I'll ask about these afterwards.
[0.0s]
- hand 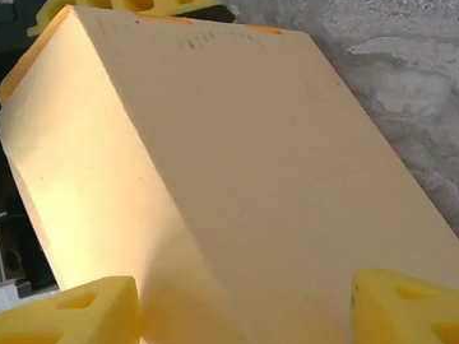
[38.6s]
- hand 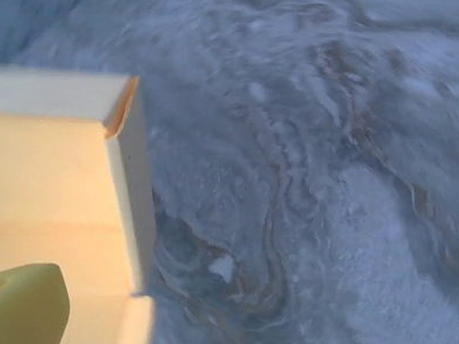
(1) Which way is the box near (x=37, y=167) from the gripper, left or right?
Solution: left
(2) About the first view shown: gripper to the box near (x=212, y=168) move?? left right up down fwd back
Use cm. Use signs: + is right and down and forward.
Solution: (-0.7, -1.6, 1.9)
